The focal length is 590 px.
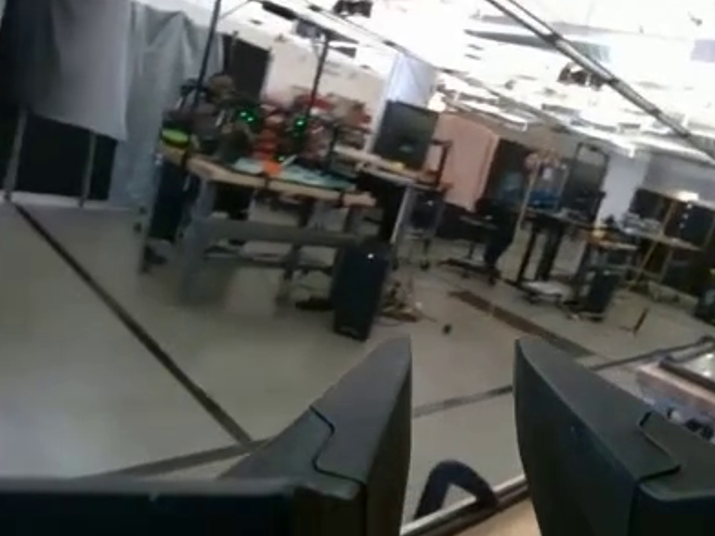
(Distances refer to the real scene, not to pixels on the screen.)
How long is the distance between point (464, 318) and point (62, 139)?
3.59m

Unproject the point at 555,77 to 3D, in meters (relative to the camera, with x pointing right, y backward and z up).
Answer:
(1.894, -5.451, 1.819)

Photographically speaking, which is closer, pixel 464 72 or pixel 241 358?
pixel 241 358

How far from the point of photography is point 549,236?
5.86 metres

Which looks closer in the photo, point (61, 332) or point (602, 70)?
point (61, 332)

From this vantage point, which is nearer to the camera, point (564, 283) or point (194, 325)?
point (194, 325)

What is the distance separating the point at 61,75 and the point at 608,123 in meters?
4.60

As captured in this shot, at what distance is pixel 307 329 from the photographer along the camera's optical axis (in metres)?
3.92

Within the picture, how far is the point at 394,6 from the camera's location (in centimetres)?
555.9

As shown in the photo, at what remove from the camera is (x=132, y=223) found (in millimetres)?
5261

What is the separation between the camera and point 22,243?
4.04 m

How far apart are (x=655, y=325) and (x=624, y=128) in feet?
6.40

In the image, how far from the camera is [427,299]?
5410 mm

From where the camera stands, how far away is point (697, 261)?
17.066ft

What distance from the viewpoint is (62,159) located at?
495.5 cm

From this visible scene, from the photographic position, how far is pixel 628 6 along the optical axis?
4.79 m

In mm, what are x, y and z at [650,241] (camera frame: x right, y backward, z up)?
(2790, -5363, 251)

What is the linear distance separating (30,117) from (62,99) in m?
0.45

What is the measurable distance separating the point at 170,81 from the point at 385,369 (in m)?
5.47

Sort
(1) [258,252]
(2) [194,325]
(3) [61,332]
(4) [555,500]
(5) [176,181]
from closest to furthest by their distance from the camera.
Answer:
(4) [555,500] < (3) [61,332] < (2) [194,325] < (5) [176,181] < (1) [258,252]

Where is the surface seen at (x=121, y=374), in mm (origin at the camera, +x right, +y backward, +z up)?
(-1034, -2718, -472)

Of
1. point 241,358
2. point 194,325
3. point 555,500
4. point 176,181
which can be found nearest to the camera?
point 555,500

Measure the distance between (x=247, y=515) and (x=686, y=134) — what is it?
607.7 centimetres
